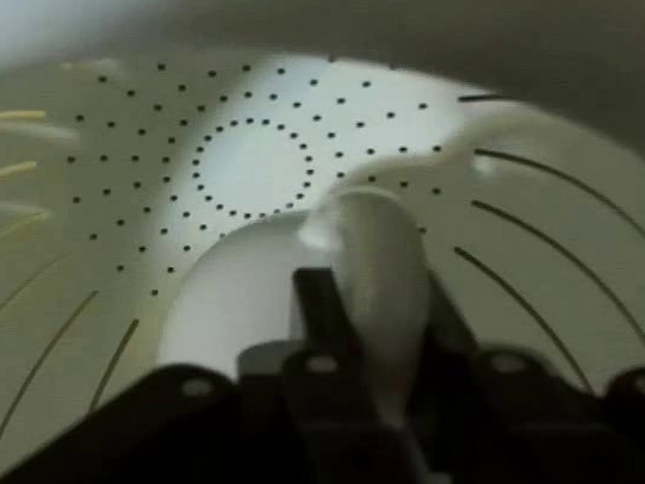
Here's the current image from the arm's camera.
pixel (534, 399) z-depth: 0.123 m
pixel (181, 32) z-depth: 0.105 m
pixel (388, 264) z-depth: 0.154 m
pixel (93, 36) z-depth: 0.104 m
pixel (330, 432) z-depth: 0.105 m
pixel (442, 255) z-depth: 0.304 m
